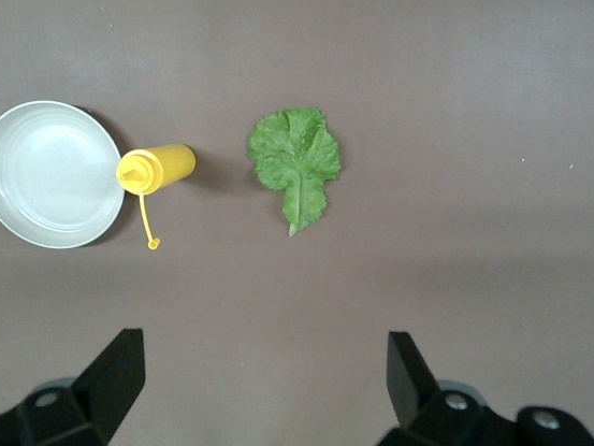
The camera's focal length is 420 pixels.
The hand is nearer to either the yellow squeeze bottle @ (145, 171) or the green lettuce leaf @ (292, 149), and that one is the yellow squeeze bottle.
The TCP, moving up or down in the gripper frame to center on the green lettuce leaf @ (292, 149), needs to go 0.067 m up.
